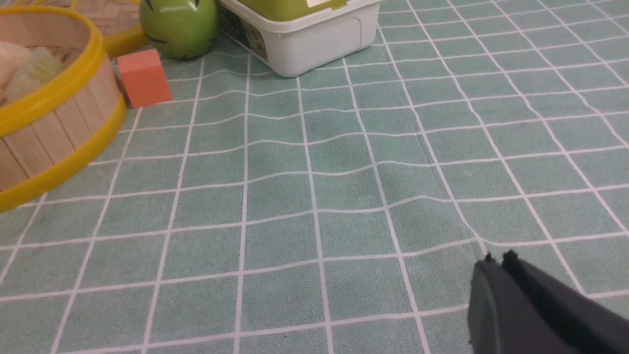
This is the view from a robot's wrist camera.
Give the pixel coordinates of an orange block. If it isn't there, say "absent".
(143, 77)
What depth does the camera see point (96, 71) at? I need it in centimeters.
34.4
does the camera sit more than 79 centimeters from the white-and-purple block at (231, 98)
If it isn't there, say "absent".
absent
I'm wondering how far point (528, 216) is from point (331, 44). I need it in centimeters.
24.3
